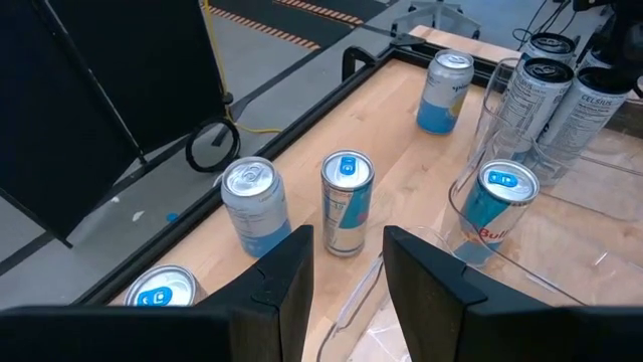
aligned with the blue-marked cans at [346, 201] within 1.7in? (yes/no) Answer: no
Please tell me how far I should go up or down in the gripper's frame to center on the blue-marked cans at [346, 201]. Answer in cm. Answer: 7.0cm down
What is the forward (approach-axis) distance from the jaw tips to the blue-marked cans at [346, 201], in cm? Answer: 19.8cm
